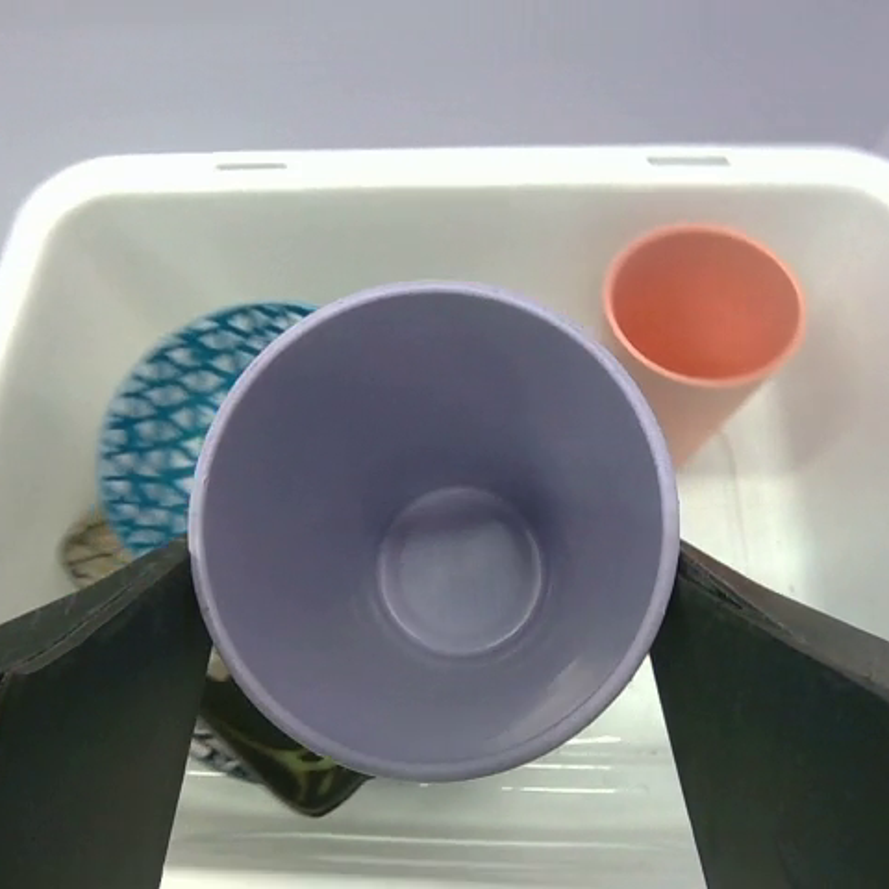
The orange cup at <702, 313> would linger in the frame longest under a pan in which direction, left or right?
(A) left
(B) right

B

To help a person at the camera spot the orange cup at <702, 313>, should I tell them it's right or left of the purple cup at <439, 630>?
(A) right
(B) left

A

